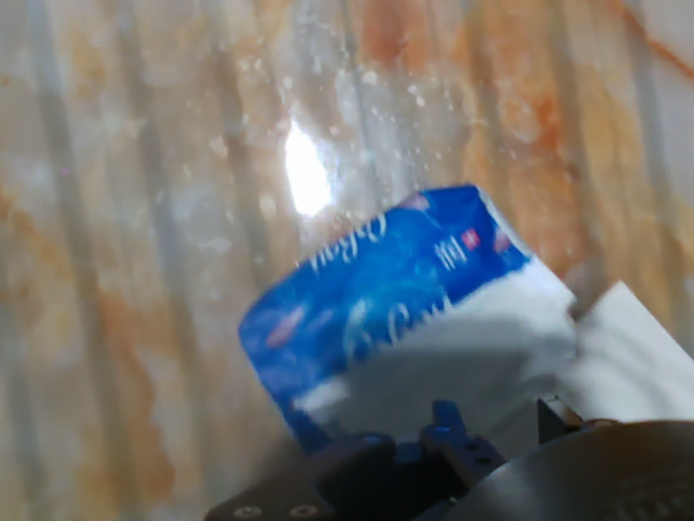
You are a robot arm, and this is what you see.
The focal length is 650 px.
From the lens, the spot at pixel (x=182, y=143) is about 0.355 meters away.
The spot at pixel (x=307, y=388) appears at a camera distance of 0.309 meters.
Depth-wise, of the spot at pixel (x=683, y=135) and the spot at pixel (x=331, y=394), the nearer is the spot at pixel (x=331, y=394).
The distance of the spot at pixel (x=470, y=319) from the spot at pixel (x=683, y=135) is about 0.169 meters.
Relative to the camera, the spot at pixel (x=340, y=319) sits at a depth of 0.315 meters.
